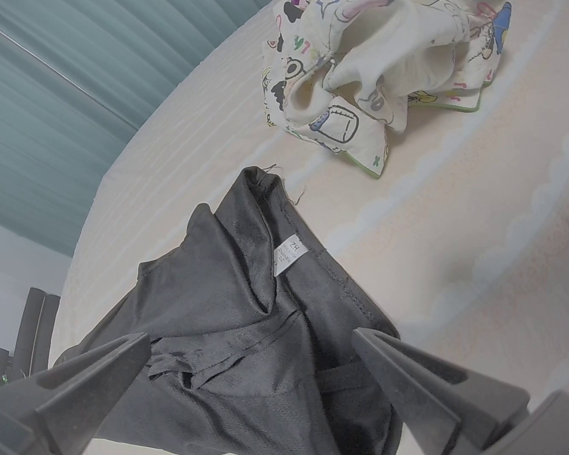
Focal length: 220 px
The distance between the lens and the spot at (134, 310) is 20.8 centimetres.
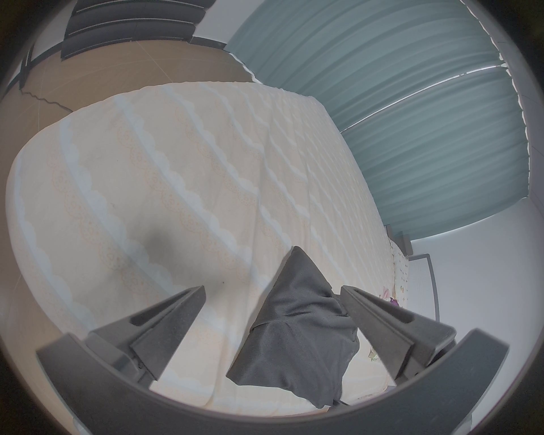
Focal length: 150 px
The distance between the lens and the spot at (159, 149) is 12.8 centimetres.
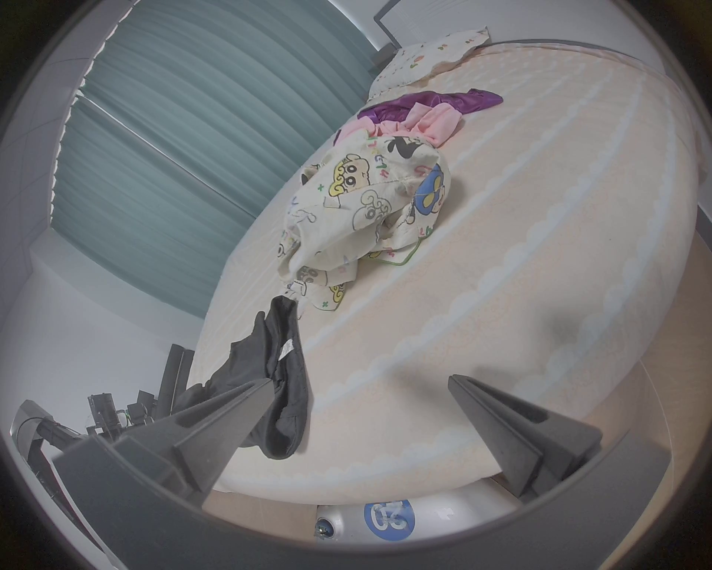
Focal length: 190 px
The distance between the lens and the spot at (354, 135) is 24.7 centimetres.
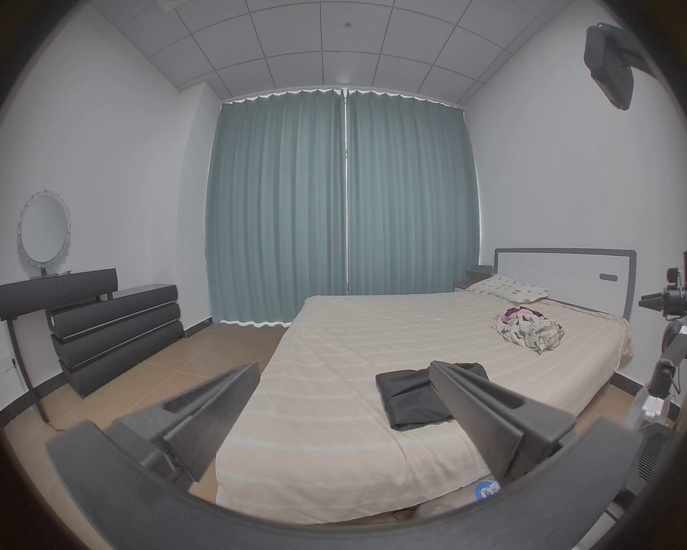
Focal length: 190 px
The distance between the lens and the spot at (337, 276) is 199.0 centimetres.
